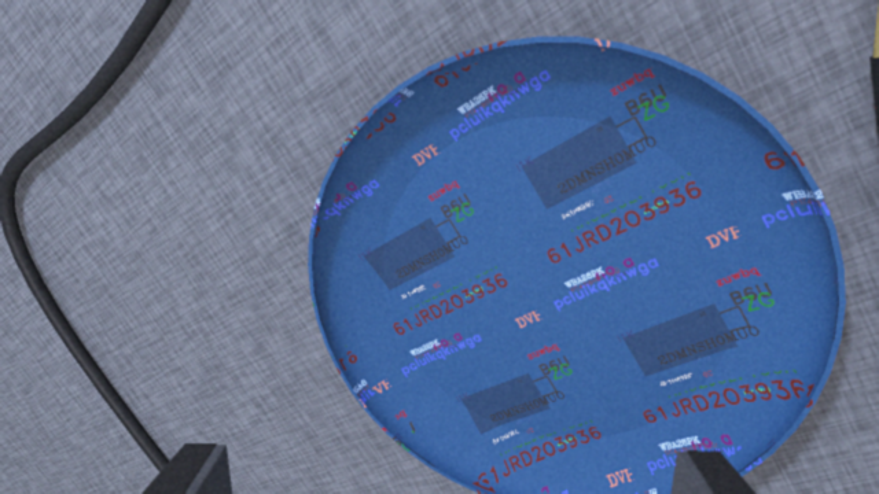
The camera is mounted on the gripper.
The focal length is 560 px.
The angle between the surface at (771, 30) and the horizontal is 0°.
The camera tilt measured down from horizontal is 62°.
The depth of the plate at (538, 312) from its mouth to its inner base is 1.5 centimeters.
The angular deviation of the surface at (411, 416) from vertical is 60°.
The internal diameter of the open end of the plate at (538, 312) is 17.0 centimeters.
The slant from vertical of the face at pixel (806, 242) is 55°.
